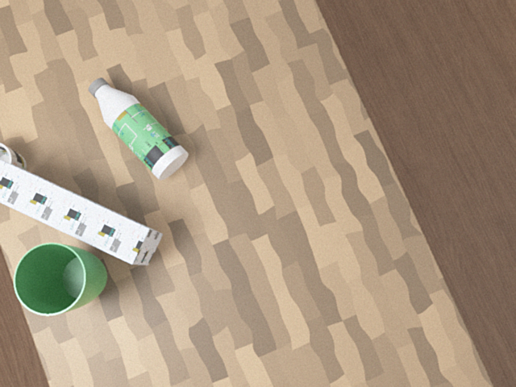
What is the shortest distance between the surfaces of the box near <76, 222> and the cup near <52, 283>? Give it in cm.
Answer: 1.1
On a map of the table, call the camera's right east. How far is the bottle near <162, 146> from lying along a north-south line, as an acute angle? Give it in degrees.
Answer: 42
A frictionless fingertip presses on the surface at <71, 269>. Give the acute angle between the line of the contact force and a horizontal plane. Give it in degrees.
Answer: 90
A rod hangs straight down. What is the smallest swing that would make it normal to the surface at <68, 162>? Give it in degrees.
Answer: 0
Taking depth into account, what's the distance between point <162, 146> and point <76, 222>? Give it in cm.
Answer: 16.1
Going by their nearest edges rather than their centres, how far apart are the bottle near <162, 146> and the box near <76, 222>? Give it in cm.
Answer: 7.0
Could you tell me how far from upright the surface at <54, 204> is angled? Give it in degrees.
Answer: 90
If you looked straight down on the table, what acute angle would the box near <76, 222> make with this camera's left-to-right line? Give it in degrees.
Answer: 25
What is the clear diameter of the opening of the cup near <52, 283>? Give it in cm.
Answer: 8.7
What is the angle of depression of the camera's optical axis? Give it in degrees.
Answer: 82
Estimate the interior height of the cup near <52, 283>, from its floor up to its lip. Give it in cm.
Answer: 13.4
